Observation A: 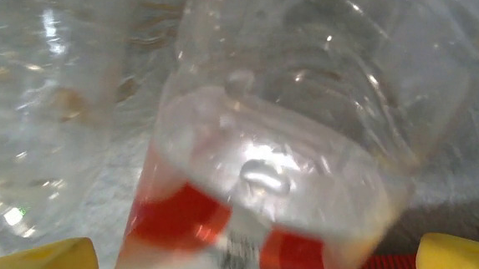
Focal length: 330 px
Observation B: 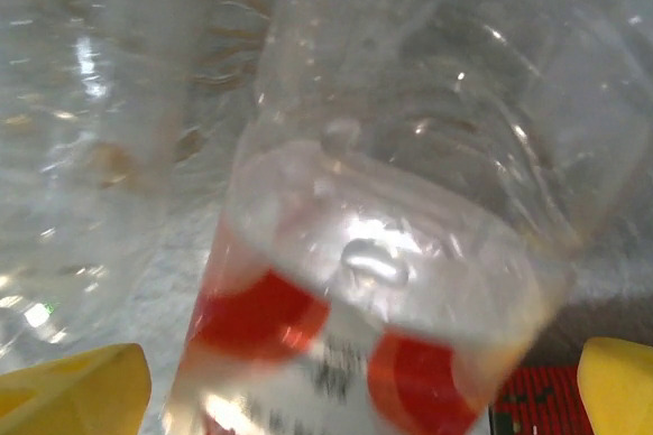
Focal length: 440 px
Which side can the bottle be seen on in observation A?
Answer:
right
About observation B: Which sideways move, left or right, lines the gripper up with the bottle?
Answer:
right
